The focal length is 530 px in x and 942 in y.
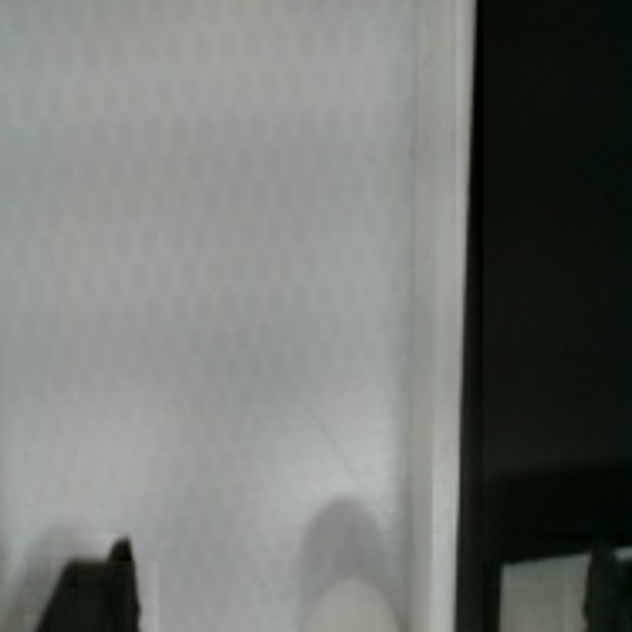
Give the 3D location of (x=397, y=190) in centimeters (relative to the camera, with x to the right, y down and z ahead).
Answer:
(2.3, -2.0, 14.9)

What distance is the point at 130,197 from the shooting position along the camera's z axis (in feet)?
0.475

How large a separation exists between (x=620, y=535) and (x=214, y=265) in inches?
5.55

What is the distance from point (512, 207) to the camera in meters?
0.153

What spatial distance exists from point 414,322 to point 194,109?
70 mm

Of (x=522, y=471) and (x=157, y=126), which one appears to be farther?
(x=522, y=471)

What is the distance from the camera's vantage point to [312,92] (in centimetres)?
14.3

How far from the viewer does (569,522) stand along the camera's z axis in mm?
174

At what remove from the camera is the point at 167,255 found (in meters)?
0.148

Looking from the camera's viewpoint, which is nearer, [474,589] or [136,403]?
[136,403]

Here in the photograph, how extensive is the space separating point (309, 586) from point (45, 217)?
98mm

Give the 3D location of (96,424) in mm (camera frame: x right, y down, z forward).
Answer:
(-63, 18, 156)

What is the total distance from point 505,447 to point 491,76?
6.5 cm

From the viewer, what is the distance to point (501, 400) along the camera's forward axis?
165 mm

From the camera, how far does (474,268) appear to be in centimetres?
15.6

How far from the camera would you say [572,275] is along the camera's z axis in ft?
0.519

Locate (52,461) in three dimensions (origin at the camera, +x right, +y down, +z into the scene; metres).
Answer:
(-0.077, 0.024, 0.158)

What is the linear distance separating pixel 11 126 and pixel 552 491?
0.169 metres

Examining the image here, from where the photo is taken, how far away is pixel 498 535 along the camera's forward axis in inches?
6.84

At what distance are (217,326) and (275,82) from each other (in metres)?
0.042
